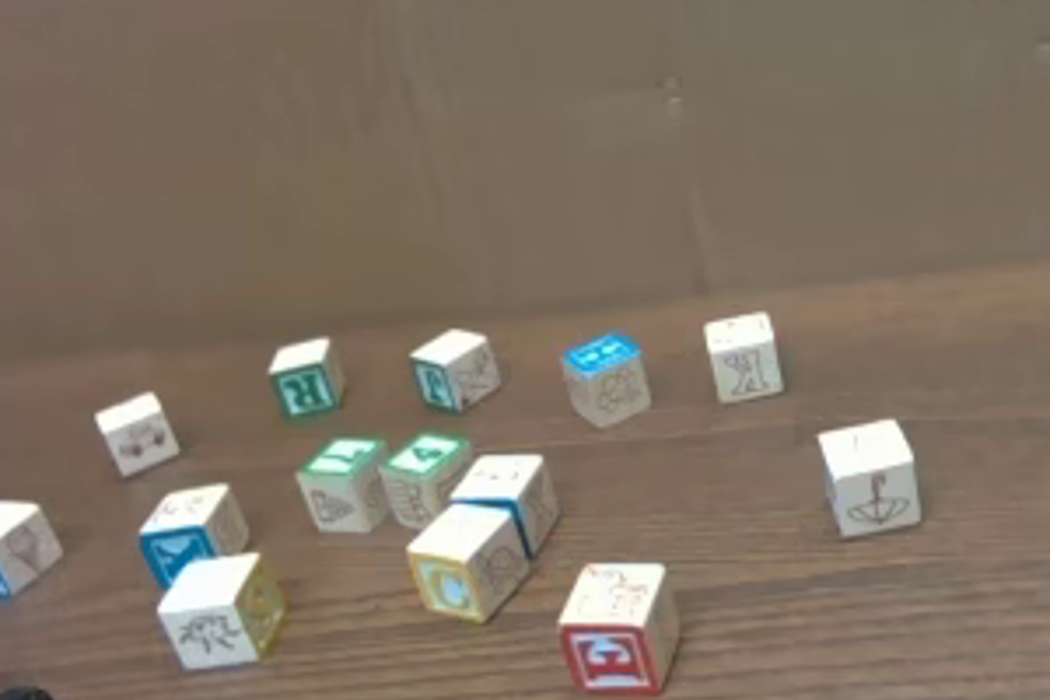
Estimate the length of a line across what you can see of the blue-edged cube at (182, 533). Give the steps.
Real size: about 4.1 cm
Edges: (145, 551), (237, 508)
Apparent size = sqrt((237 - 145)^2 + (551 - 508)^2) = 102 px
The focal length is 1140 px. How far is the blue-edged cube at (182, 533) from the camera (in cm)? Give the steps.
Distance = focal length * real size / apparent size = 1140 * 4.1 / 102 = 45.8 cm
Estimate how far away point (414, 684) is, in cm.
39.7
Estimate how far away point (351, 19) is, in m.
0.638
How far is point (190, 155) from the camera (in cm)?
71.0
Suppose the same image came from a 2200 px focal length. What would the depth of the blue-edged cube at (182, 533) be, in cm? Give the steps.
Distance = focal length * real size / apparent size = 2200 * 4.1 / 102 = 88.4 cm
